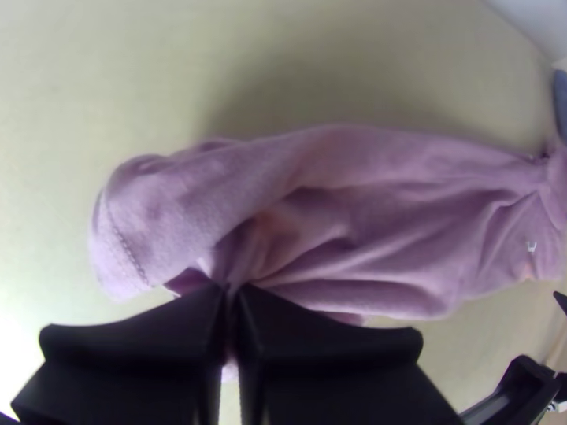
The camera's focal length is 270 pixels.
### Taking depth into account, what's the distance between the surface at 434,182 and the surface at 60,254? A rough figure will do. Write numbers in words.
Eleven inches.

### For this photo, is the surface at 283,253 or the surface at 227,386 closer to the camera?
The surface at 283,253.

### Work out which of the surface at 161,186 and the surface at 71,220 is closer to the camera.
The surface at 161,186.

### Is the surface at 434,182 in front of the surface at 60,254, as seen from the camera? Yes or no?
No.

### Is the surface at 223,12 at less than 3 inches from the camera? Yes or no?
No.

